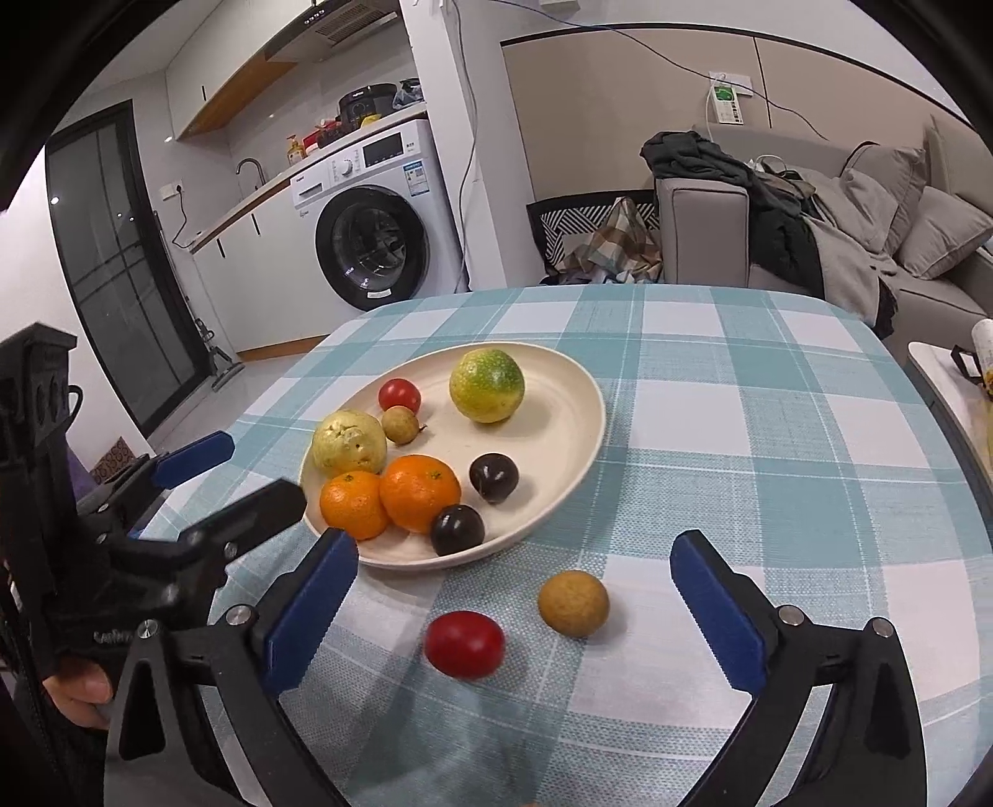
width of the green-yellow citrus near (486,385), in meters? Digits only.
0.047

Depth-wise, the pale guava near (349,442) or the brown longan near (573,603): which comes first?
brown longan

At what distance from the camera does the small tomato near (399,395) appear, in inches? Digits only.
10.3

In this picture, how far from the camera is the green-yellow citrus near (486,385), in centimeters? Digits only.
22.3

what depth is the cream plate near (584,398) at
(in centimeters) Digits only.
23.1

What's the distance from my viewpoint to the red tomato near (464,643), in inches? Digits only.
4.8

